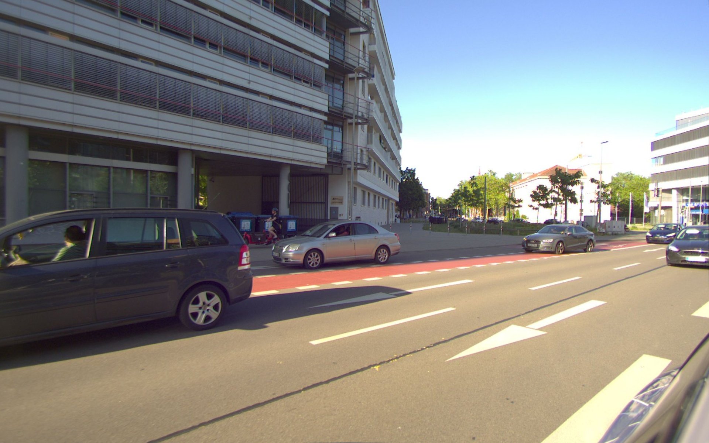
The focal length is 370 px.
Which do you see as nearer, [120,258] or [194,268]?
[120,258]

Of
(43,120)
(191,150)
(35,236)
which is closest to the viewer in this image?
(35,236)

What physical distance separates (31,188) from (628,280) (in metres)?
20.0

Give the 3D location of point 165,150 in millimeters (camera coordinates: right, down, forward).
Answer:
(-8817, -3087, 17560)

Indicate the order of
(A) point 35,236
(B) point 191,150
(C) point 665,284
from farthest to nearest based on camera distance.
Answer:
1. (B) point 191,150
2. (C) point 665,284
3. (A) point 35,236

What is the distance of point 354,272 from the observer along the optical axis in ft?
34.0

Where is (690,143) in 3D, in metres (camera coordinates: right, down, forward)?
(69.68, -14.56, 75.01)

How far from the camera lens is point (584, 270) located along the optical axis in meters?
11.2

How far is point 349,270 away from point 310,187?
59.6 ft

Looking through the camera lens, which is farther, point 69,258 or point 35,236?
point 35,236

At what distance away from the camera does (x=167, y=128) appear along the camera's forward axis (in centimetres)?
1632

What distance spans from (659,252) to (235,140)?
2177cm

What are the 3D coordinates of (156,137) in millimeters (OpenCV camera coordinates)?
(-8518, -3391, 16131)

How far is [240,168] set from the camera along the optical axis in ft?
82.7

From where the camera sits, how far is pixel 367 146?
2649cm

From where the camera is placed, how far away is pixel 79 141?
595 inches

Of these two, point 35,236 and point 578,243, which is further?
point 578,243

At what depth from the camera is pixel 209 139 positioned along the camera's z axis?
17.8 meters

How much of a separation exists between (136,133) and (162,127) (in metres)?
1.12

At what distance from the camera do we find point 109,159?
15719 mm

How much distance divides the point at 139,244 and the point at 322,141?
18487 millimetres

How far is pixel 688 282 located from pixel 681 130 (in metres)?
94.3

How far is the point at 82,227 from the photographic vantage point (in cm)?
448
